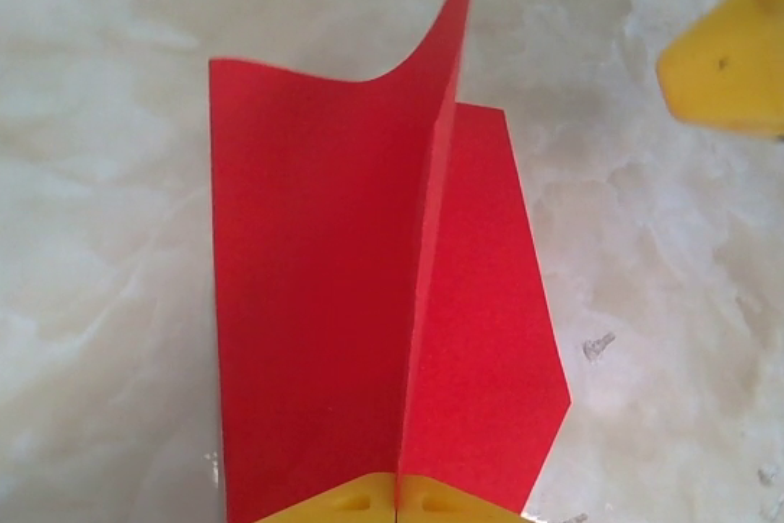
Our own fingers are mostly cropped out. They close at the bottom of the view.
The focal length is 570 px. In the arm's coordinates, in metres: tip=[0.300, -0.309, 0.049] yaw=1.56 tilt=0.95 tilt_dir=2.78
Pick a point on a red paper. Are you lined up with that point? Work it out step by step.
Red paper: at (381, 307)
Where the gripper would land, going straight down: (324, 514)
Gap right in the image ≈ 0.009 m
Gap up in the image ≈ 0.048 m
Image right, in the arm's axes = (cos(yaw), sin(yaw)) = (cos(1.56), sin(1.56)) = (0.011, 1.000)
Image up, in the arm's axes = (-sin(yaw), cos(yaw)) = (-1.000, 0.011)
Move = gap right × image right + gap up × image up = 0.009 × (0.011, 1.000) + 0.048 × (-1.000, 0.011) = (-0.048, 0.010) m
Target = tip + move = (0.300, -0.309) + (-0.048, 0.010) = (0.252, -0.299) m
Length of the move = √((-0.048)² + 0.010²) = 0.049 m
Lined up (within 0.02 m)? 0.049 ≥ 0.02, so no
